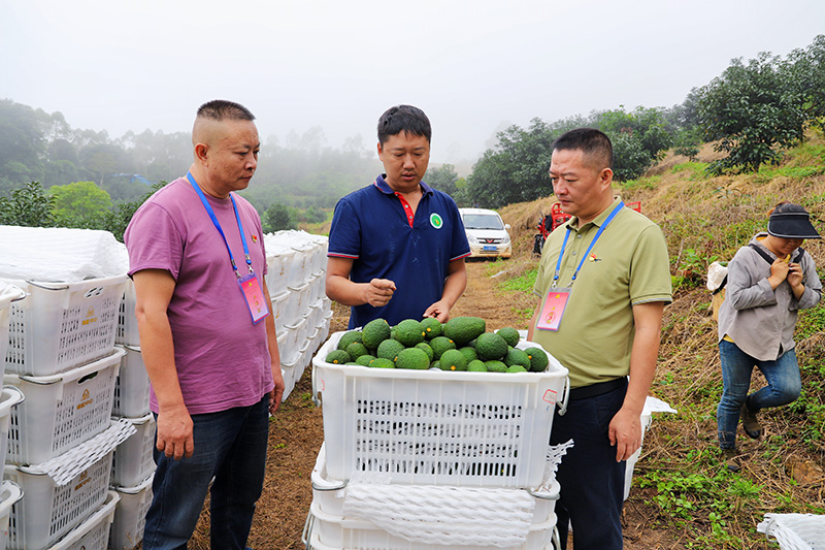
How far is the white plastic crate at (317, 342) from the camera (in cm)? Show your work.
Edges: (324, 328), (310, 356)
Real size ~ 45.0 cm
Apparent size = sqrt((324 - 310)**2 + (356 - 328)**2) = 31 px
Focal length ~ 480 px
Depth = focal length * real size / apparent size = 480 * 45.0 / 31 = 696.8 cm
